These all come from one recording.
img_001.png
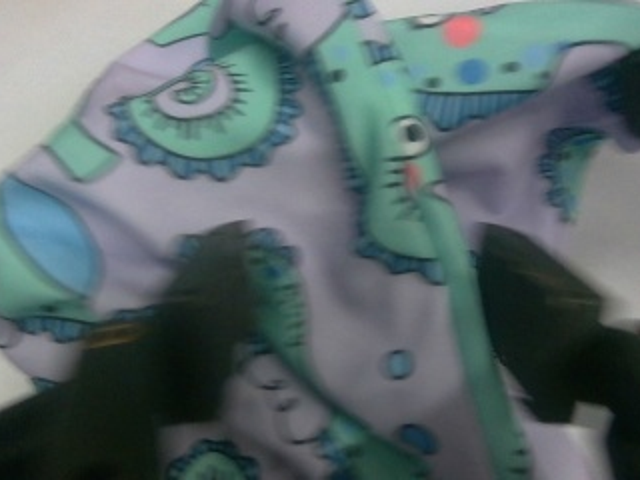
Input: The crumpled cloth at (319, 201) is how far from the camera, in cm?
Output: 8.6 cm.
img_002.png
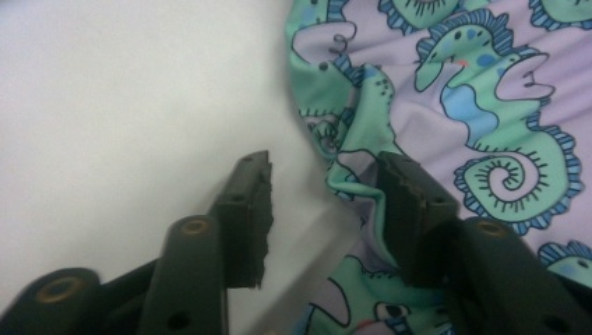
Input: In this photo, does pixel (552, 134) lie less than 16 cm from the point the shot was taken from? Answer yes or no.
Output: Yes.
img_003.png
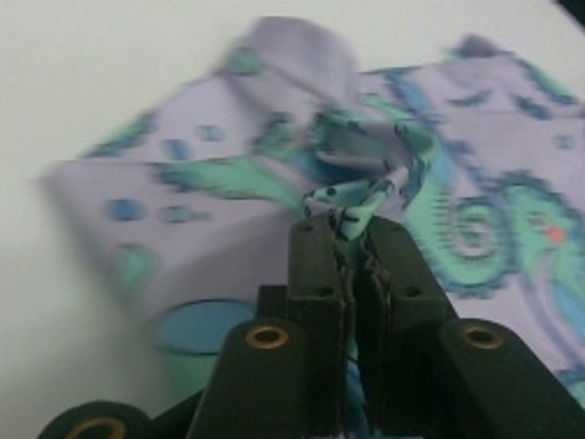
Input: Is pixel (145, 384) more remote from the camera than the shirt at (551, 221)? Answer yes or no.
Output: No.
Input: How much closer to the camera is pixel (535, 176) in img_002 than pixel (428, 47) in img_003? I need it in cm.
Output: 16.0 cm.
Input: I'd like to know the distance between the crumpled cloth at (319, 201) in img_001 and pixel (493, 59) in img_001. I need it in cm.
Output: 4.4 cm.
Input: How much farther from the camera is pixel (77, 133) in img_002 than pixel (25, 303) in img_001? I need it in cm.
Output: 3.7 cm.
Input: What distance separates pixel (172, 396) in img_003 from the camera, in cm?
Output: 12.0 cm.
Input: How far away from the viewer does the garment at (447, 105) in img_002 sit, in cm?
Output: 11.6 cm.
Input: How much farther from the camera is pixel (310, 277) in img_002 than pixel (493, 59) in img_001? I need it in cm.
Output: 2.2 cm.
